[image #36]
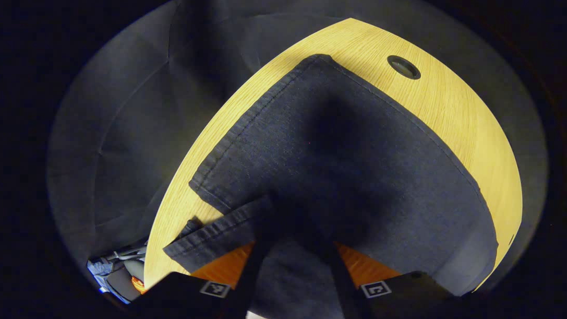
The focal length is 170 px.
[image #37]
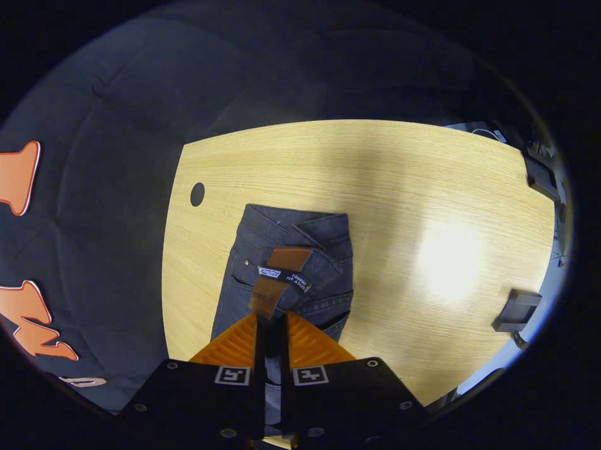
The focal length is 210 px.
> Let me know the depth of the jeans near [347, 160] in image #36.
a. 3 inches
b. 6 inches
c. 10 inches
b
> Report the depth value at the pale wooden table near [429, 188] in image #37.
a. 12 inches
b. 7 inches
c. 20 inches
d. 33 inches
b
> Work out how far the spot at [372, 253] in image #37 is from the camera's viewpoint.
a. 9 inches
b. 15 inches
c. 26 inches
a
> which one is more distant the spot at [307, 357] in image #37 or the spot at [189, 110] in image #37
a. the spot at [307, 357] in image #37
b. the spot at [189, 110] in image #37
b
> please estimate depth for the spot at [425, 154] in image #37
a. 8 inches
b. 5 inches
a
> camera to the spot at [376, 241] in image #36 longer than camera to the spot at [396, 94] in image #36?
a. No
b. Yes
a
